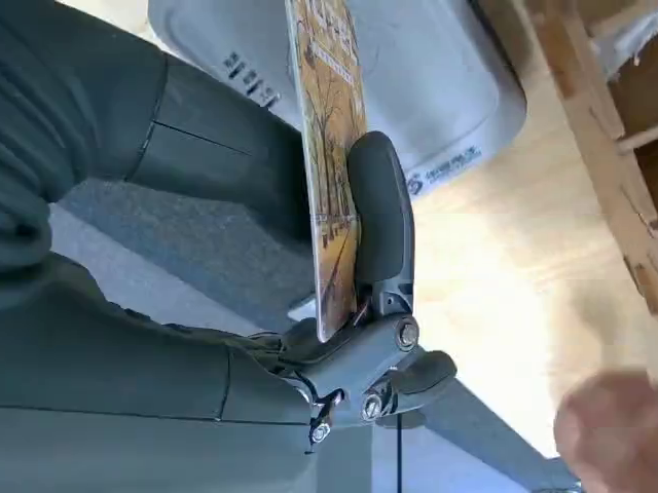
Q1. Can you tell how far the surface at <373, 74> is from the camera in millimetres? Use a full sentence.
A1. The surface at <373, 74> appears at a camera distance of 153 mm.

Q2. Work out how far the surface at <373, 74> is from the flat light-grey sensor at <438, 83>. Report lengths in millimetres. Use a full sentence.
A2. The 3D distance between the surface at <373, 74> and the flat light-grey sensor at <438, 83> comes to 23 mm.

Q3. Out of the surface at <582, 375> and the flat light-grey sensor at <438, 83>, which one is the farther away? Use a full sentence.
A3. In terms of distance to the camera, between the surface at <582, 375> and the flat light-grey sensor at <438, 83> the larger belongs to the surface at <582, 375>.

Q4. How far does the camera sit from the surface at <277, 287> in millimetres? Use a full sentence.
A4. Measured from the camera, the surface at <277, 287> is 1541 mm away.

Q5. For this image, determine the depth of the surface at <552, 330>. Report lengths in millimetres. Use a full sentence.
A5. From the viewpoint of this photo, the surface at <552, 330> is 310 mm away.

Q6. which one closer to camera, the surface at <450, 71> or the surface at <599, 242>? Use a full sentence.
A6. Looking at the surface at <450, 71> and the surface at <599, 242>, what sits nearer the lens is the surface at <450, 71>.

Q7. Is the surface at <468, 316> in excess of 740 mm from the lens? Return a boolean.
A7. false

Q8. Distance, the surface at <599, 242> to the surface at <277, 287> in millimetres? Use a full sentence.
A8. The vector from the surface at <599, 242> to the surface at <277, 287> has a length of 1347 mm.

